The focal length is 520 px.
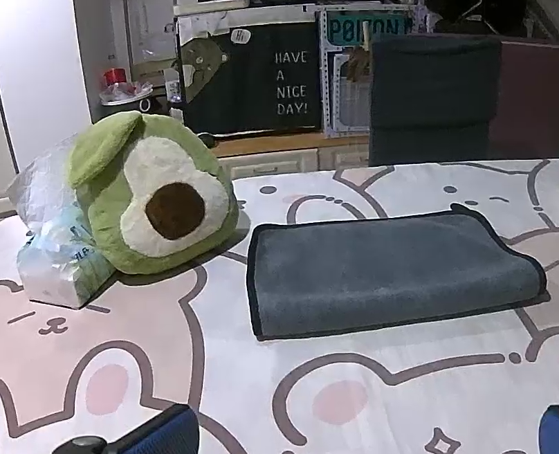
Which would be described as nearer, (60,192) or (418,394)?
(418,394)

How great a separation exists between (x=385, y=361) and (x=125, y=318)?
27.0 centimetres

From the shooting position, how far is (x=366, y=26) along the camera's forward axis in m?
2.052

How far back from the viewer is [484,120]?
139.3cm

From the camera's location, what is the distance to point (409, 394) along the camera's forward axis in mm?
398

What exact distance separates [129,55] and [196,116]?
21.58 inches

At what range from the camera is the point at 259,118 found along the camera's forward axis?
2.307m

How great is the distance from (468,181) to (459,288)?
304mm

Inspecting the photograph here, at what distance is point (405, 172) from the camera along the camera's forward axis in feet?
2.493

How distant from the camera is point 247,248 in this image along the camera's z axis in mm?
615

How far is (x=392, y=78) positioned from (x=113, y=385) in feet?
3.602

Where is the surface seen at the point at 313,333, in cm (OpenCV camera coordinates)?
(3.0, 9.9, 47.3)

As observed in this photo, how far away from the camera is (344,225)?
621mm

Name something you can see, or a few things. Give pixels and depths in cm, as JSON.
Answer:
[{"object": "grey towel", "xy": [388, 273], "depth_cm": 52.8}, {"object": "green avocado plush", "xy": [149, 193], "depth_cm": 55.6}, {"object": "dark chair", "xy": [433, 100], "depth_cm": 134.1}, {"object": "plastic-wrapped pack", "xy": [52, 241], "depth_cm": 52.9}, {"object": "bunny-print cloth", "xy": [440, 407], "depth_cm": 38.1}]

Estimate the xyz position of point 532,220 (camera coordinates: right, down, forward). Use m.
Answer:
(0.329, -0.014, 0.621)

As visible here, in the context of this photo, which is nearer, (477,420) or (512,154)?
(477,420)

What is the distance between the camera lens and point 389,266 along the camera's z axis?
0.539 m
